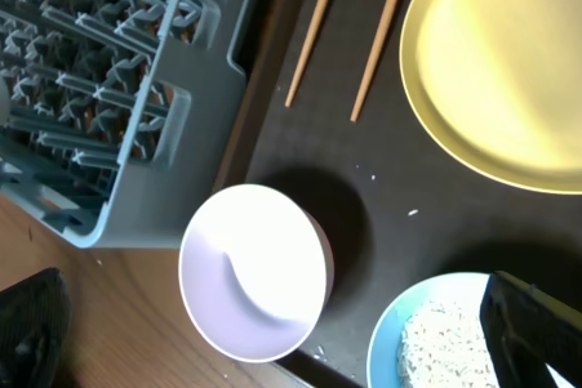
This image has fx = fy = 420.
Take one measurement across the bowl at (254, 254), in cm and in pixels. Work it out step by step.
True size ≈ 11.7 cm
Opposite edges: (216, 347), (289, 199)
Apparent size = √((289 - 216)² + (347 - 199)²) = 165 px
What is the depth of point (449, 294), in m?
0.254
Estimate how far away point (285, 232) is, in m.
0.316
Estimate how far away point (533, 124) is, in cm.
25.6
